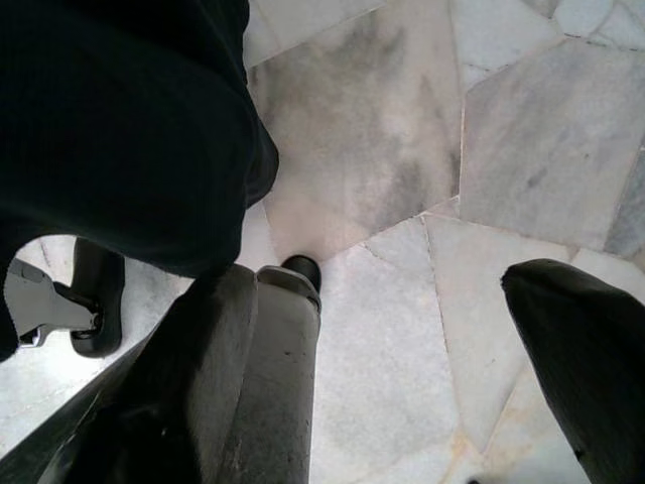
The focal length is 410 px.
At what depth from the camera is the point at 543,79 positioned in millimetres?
590

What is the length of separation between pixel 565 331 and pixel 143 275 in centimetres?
60.8

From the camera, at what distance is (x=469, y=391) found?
615 millimetres

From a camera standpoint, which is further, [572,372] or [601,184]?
[601,184]

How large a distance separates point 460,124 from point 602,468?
1.895ft

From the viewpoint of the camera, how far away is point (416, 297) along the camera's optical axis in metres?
0.605

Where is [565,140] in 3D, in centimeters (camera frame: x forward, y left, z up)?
(59.6, -35.7, 13.7)

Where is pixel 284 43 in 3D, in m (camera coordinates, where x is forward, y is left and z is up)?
(0.582, 0.058, 0.274)

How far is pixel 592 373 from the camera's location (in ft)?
0.232

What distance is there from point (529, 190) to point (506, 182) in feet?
0.123

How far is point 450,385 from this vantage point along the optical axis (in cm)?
61.4

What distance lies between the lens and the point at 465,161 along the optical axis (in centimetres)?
59.5

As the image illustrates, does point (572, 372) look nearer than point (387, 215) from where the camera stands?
Yes

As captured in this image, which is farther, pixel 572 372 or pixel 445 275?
pixel 445 275

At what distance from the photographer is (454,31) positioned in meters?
0.584

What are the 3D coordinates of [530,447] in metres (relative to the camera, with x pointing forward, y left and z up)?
(0.626, -0.322, -0.335)

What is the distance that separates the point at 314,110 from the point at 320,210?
14.6cm

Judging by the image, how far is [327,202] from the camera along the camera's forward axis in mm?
596

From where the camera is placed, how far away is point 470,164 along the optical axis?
0.595 metres

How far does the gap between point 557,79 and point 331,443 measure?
25.35 inches

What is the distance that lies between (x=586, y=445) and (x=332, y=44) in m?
0.598
